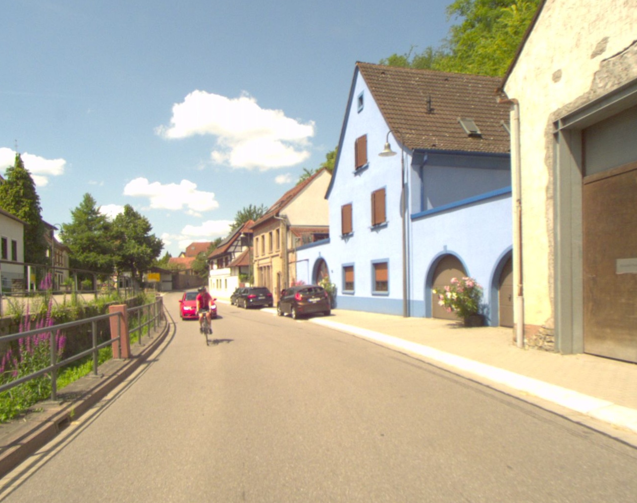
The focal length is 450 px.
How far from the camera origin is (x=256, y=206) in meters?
71.9

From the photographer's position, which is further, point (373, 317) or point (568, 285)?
point (373, 317)

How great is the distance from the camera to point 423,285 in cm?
1650

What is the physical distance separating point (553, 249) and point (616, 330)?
1.74m

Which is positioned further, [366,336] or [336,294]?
[336,294]

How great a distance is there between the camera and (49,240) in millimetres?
42505

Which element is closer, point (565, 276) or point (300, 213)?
point (565, 276)

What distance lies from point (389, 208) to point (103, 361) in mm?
12800

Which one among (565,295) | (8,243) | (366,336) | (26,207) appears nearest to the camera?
(565,295)

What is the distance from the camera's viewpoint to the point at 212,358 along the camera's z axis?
10.3 m

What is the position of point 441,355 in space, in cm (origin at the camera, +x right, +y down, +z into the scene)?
(252, 220, 958)

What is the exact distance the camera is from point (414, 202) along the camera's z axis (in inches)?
688

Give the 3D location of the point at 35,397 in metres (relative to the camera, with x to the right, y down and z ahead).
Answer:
(-3.68, 1.88, 5.37)

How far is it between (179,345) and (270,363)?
4.43m

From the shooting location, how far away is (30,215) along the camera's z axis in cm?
4028

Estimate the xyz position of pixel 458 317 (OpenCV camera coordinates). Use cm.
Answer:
(397, 195, 1338)

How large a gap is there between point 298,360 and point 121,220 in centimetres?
7270

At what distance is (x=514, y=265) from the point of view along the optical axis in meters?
9.69

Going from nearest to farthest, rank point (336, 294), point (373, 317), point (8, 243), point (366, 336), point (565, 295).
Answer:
point (565, 295), point (366, 336), point (373, 317), point (336, 294), point (8, 243)

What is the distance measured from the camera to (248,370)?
341 inches

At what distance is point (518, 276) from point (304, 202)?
1059 inches

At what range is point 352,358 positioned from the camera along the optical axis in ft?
32.4

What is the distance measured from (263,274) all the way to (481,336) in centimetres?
3080
